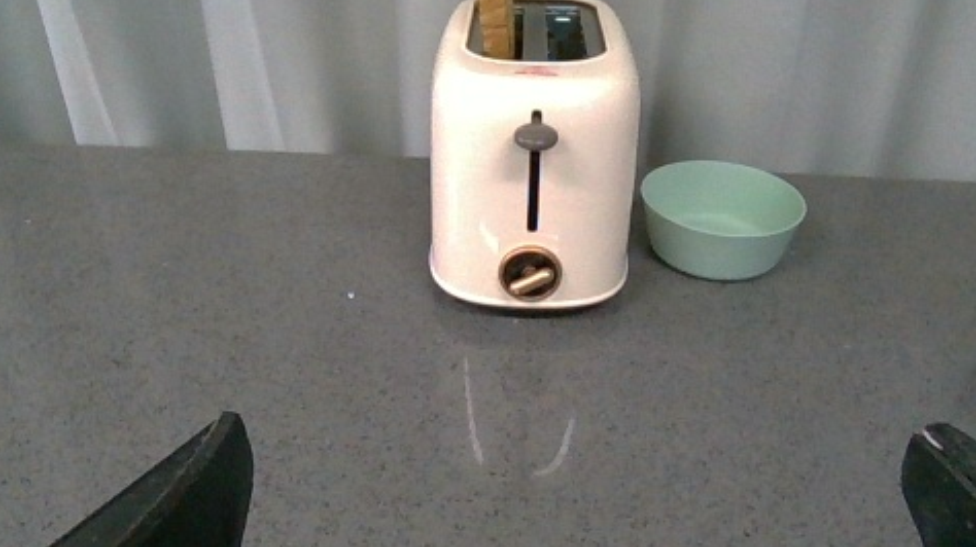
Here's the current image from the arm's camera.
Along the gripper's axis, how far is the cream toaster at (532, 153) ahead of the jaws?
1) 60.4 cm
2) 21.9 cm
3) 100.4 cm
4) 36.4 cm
4
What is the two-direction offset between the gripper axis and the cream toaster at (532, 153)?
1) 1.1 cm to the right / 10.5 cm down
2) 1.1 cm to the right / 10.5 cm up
1
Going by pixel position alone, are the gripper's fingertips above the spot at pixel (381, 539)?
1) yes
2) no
1
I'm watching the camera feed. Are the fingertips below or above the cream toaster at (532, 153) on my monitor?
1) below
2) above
1
